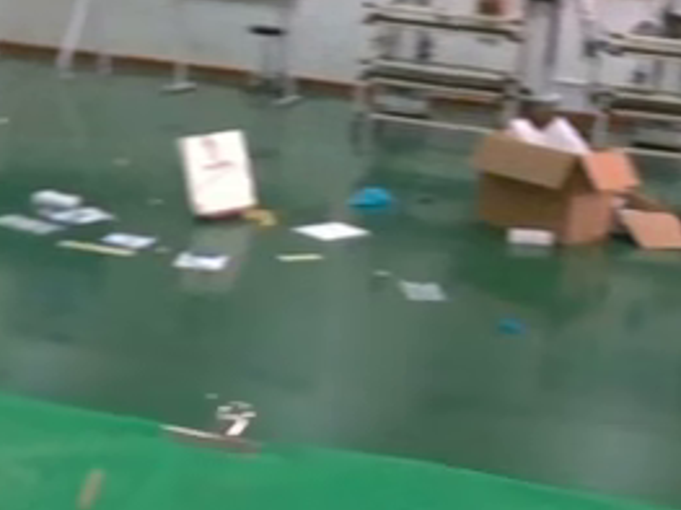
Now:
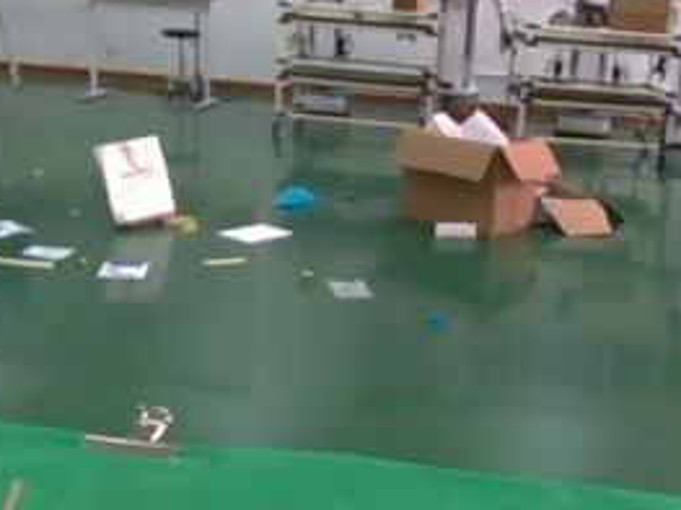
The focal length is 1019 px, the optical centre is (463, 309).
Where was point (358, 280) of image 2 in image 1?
[431, 283]
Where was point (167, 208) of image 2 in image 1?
[245, 202]
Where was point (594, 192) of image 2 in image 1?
[671, 206]
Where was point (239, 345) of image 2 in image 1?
[310, 342]
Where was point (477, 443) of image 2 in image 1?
[543, 454]
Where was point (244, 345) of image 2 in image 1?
[315, 342]
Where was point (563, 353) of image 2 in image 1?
[633, 367]
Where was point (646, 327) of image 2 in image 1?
out of view
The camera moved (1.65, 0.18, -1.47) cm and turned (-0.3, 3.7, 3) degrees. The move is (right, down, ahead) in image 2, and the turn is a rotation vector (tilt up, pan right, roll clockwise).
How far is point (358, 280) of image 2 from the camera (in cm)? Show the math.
In image 1: (431, 283)
Lens distortion: small
With the camera's turn undone = (431, 283) rotated by (0.3, -3.7, -3) degrees = (363, 281)
Shift in x = 363 - 358 = 5 px, too small to triangulate
Depth by eye ≈ 372.5 cm
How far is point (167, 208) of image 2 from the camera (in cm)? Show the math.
In image 1: (245, 202)
Lens distortion: small
With the camera's turn undone = (245, 202) rotated by (0.3, -3.7, -3) degrees = (169, 208)
Shift in x = 169 - 167 = 2 px, too small to triangulate
Depth by eye ≈ 411.3 cm
